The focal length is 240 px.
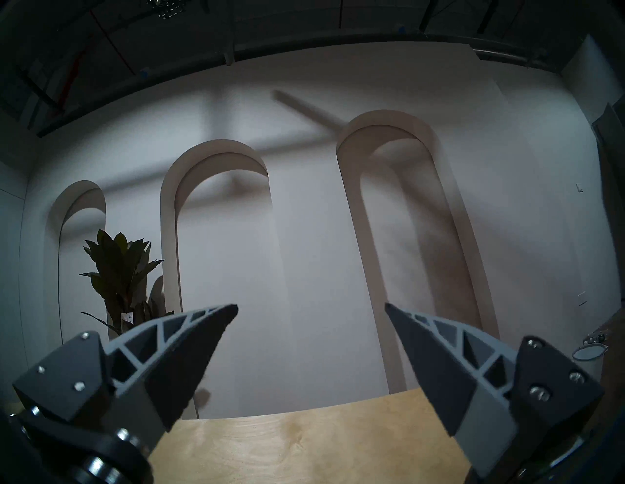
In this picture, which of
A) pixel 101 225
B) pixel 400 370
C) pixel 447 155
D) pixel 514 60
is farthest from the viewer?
pixel 514 60

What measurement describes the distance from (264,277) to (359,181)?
1.025 m

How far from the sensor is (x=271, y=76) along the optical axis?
6.126 feet

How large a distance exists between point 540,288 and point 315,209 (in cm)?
167.5

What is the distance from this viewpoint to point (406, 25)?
206.5cm

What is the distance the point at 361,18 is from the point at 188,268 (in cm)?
286.7

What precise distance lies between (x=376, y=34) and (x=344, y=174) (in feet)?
5.215

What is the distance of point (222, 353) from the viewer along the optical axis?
156.7 centimetres

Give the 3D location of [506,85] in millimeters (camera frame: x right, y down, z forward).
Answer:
(2225, -1760, 2136)

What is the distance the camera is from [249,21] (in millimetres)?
1967

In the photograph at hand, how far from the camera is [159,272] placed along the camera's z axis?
150.4cm

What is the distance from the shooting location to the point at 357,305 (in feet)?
4.686

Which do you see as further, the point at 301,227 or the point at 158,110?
the point at 158,110

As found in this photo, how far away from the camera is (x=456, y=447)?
0.235 meters

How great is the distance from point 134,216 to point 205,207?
521 millimetres

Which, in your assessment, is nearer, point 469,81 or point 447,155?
point 447,155

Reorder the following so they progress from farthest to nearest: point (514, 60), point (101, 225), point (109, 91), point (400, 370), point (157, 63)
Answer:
1. point (514, 60)
2. point (157, 63)
3. point (109, 91)
4. point (101, 225)
5. point (400, 370)

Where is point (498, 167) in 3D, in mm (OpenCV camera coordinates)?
(1435, -554, 1609)

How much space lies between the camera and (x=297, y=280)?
1480mm

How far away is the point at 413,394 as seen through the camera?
1.344 ft

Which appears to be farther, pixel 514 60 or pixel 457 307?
pixel 514 60

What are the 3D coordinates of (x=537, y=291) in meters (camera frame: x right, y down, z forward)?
(1.581, 0.349, 1.377)

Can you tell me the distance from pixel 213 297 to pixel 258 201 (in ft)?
2.557
